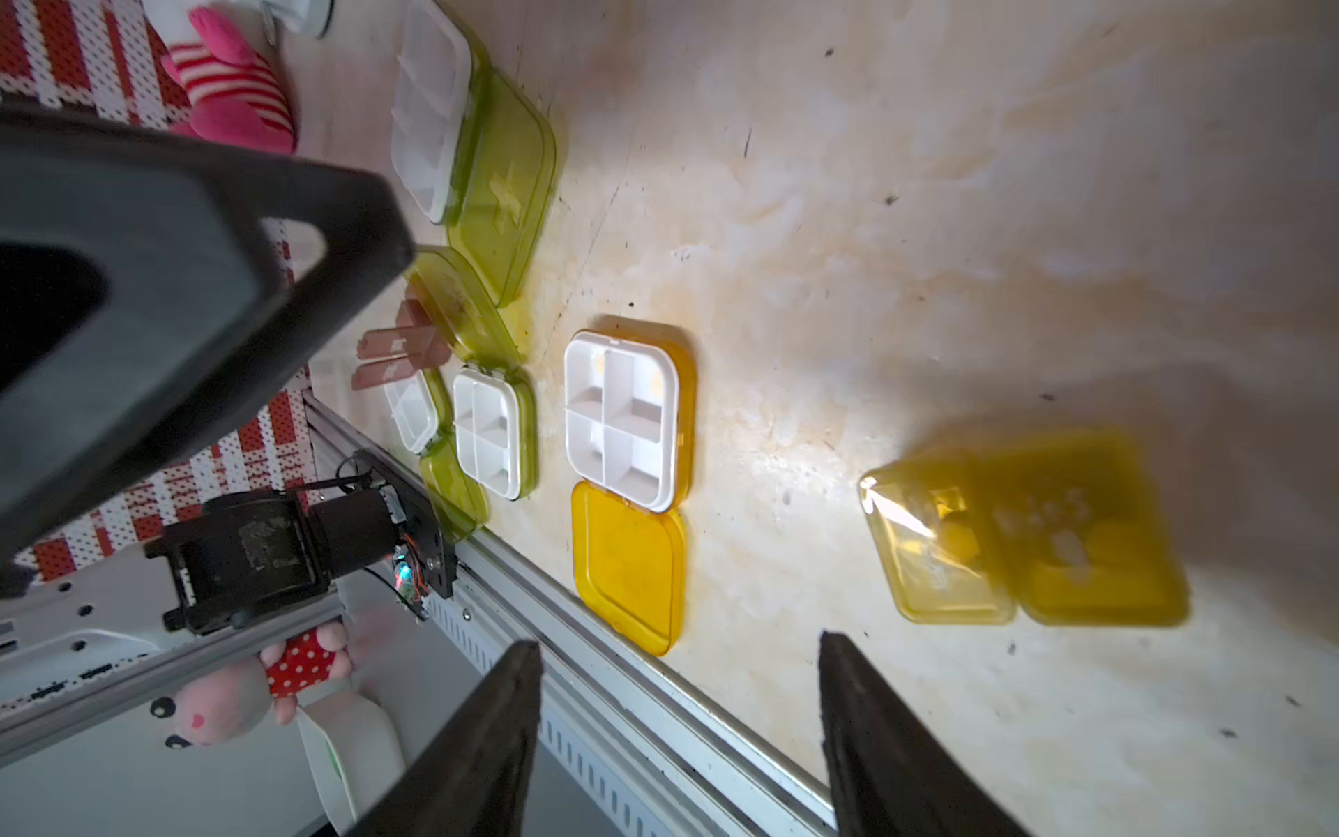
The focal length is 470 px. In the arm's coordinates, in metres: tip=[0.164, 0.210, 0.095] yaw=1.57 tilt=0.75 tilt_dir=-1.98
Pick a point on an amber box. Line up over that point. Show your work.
Amber box: pixel (1023, 535)
Where the gripper would land: (843, 530)
Error right in the image ≈ 0.050 m
Error up in the image ≈ 0.023 m
Image right, in the arm's axes = (cos(yaw), sin(yaw)) = (cos(1.57), sin(1.57)) = (0.001, 1.000)
Image up, in the arm's axes = (-sin(yaw), cos(yaw)) = (-1.000, 0.001)
Move = error right · image right + error up · image up = 0.050 · (0.001, 1.000) + 0.023 · (-1.000, 0.001) = (-0.023, 0.050) m
Target = tip + move = (0.164, 0.210) + (-0.023, 0.050) = (0.141, 0.260) m
Length of the move = √((-0.023)² + 0.050²) = 0.055 m
Lined up already (within 0.02 m)? 0.055 ≥ 0.02, so no
